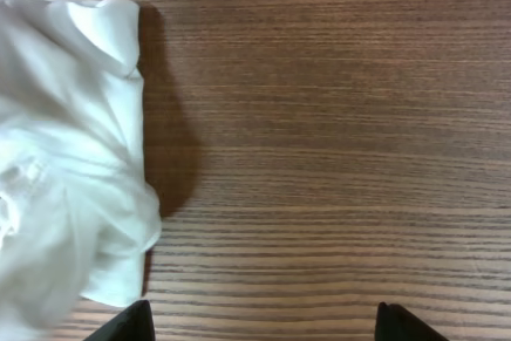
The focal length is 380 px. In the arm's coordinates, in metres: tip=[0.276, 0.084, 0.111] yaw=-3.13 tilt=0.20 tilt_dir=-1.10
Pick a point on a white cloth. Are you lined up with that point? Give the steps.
White cloth: at (22, 128)
Where the gripper would land: (293, 188)
Error right in the picture: about -0.121 m
Error up in the picture: about 0.038 m
Picture right, in the arm's axes = (cos(yaw), sin(yaw)) = (cos(-3.13), sin(-3.13)) = (-1.000, -0.012)
Picture up, in the arm's axes = (-sin(yaw), cos(yaw)) = (0.012, -1.000)
Move = error right * picture right + error up * picture up = -0.121 * (-1.000, -0.012) + 0.038 * (0.012, -1.000) = (0.121, -0.037) m
Target = tip + move = (0.276, 0.084) + (0.121, -0.037) = (0.397, 0.047) m
Length of the move = sqrt(0.121^2 + (-0.037)^2) = 0.127 m
Lined up (within 0.02 m)? 0.127 >= 0.02, so no
